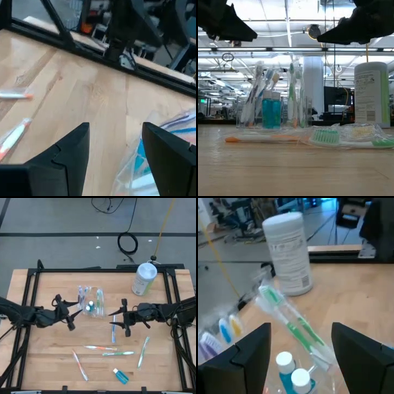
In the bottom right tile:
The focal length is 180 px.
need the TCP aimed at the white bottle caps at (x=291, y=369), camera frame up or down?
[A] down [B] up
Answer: A
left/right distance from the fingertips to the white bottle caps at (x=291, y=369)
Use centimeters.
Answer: 0.1 centimetres left
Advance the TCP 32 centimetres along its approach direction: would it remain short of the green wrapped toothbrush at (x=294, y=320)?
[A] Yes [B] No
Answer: B
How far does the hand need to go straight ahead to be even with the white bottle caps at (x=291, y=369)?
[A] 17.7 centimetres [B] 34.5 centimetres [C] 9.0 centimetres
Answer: C
